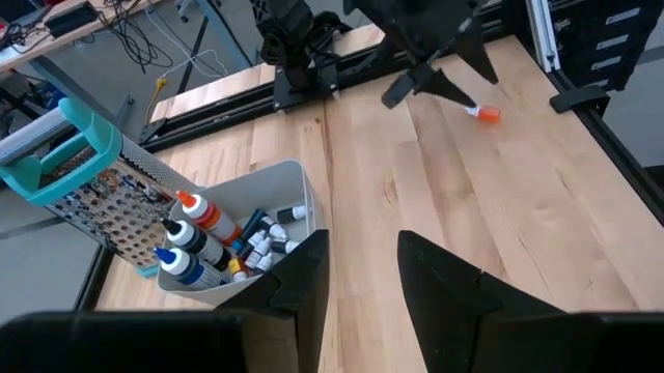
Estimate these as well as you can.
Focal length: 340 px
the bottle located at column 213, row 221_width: 0.031 meters
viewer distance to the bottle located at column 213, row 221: 0.436 meters
